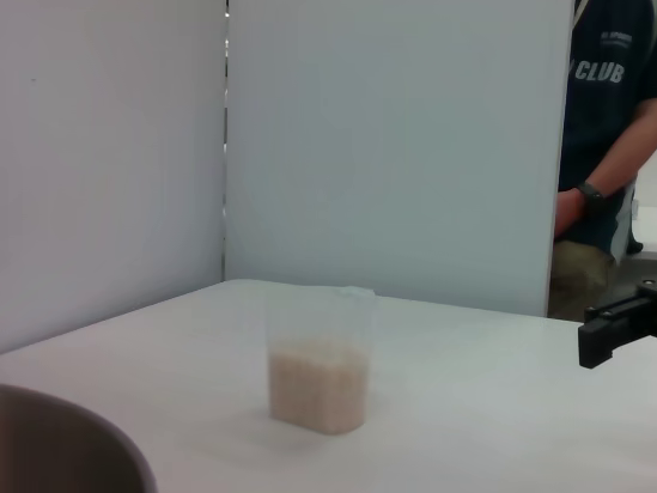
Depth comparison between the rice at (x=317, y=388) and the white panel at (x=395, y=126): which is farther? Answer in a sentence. Between the rice at (x=317, y=388) and the white panel at (x=395, y=126), the one lying at greater depth is the white panel.
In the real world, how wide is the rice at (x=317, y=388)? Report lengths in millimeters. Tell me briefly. The estimated width of the rice at (x=317, y=388) is 60 millimeters.
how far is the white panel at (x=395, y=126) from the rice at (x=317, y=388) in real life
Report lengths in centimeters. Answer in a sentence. Going straight from the rice at (x=317, y=388) to the white panel at (x=395, y=126) covers 42.2 centimeters.
